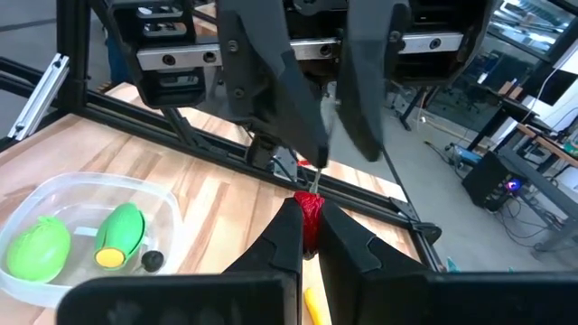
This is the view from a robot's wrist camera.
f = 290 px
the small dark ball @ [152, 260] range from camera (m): 0.35
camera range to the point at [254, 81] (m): 0.14
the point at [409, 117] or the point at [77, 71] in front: point at [77, 71]
